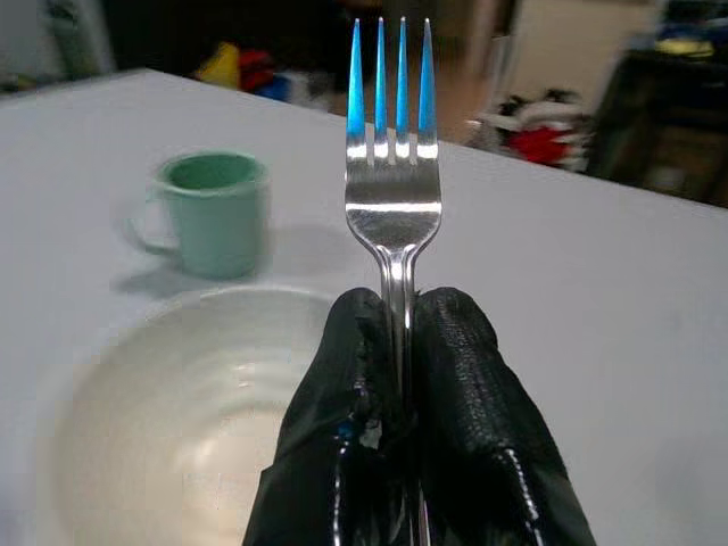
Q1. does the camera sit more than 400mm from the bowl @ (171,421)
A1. no

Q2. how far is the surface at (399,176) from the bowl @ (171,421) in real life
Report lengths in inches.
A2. 7.1in

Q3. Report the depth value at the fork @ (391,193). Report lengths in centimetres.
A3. 12.0cm

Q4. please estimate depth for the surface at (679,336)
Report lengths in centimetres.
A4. 34.7cm

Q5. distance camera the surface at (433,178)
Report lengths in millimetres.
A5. 122mm

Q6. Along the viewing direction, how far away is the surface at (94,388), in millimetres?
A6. 207mm

